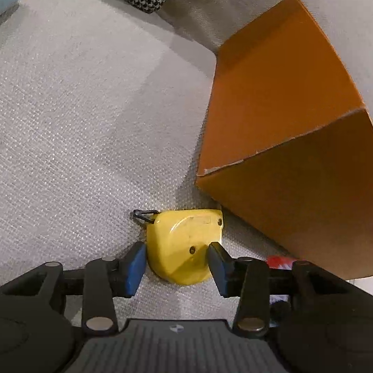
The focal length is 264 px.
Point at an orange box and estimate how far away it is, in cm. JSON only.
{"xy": [296, 163], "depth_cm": 13.4}
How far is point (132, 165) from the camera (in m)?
0.17
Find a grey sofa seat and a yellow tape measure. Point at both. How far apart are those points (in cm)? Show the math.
Grey sofa seat: pixel (36, 129), depth ≈ 13.9 cm
Yellow tape measure: pixel (183, 250), depth ≈ 15.1 cm
Difference in the image plane ≈ 11.3 cm
Depth difference = 15.1 − 13.9 = 1.2 cm
Straight-line distance = √(difference in the image plane² + depth difference²) = √(11.3² + 1.2²) = 11.4 cm
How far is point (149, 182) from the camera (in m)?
0.18
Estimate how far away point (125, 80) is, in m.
0.18
